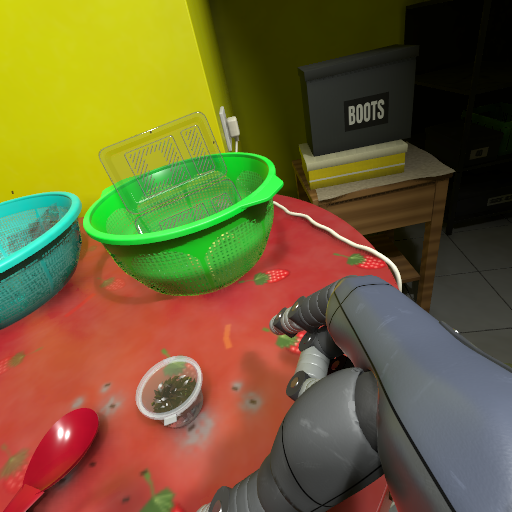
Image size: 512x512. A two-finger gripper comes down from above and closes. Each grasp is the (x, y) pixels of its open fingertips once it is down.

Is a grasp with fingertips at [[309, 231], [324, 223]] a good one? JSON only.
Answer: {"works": true}

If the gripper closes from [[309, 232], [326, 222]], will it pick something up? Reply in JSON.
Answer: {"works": true}

